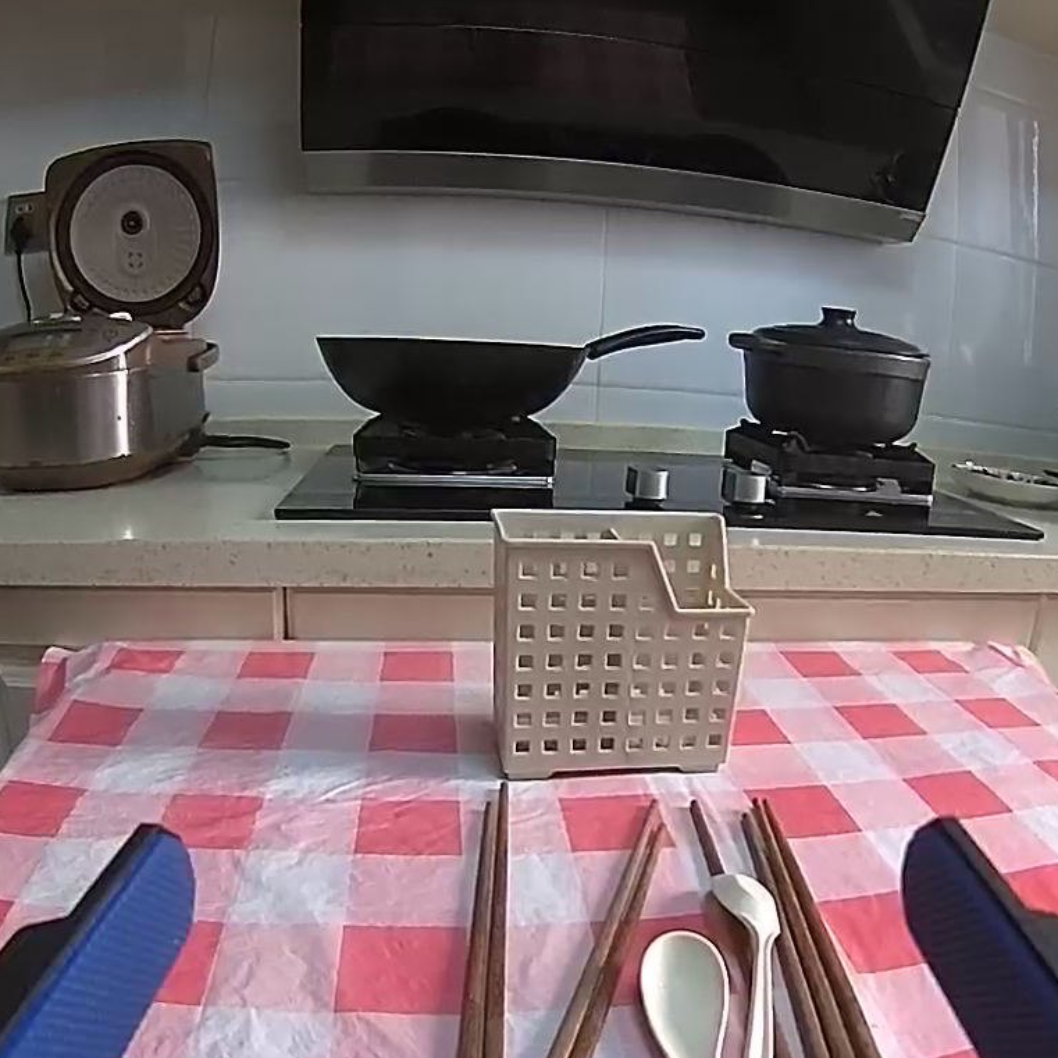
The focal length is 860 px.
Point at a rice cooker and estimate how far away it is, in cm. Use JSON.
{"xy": [89, 385], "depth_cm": 79.9}
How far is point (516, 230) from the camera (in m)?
1.166
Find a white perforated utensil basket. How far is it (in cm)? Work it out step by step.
Pixel: (615, 644)
Edges: (494, 645), (747, 645)
Size in pixels = 747 − 494 = 253 px
Actual size ≈ 14.8 cm
Depth = focal length × actual size / size in pixels = 860 × 14.8 / 253 = 50.3 cm
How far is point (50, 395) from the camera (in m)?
0.780
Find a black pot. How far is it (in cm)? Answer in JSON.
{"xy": [830, 377], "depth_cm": 90.5}
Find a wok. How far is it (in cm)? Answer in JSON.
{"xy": [462, 371], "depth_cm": 83.7}
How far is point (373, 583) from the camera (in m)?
0.677
